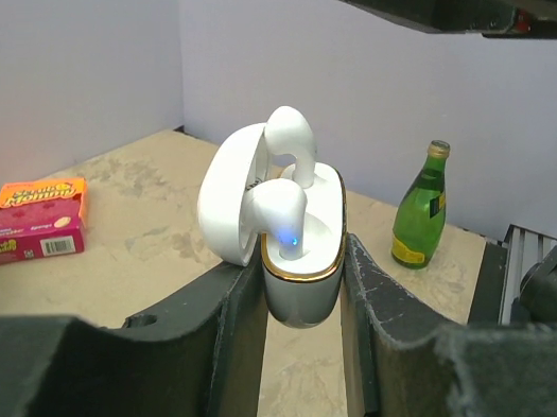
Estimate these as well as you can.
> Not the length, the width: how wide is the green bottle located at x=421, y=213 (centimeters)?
Around 5.7 cm, I'd say.
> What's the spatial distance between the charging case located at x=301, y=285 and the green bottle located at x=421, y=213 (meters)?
That's roughly 0.472 m.
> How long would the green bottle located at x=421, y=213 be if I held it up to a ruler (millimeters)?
Looks like 185 mm.
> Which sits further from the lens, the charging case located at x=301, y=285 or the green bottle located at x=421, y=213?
I'd go with the green bottle.
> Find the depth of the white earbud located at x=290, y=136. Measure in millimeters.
122 mm.
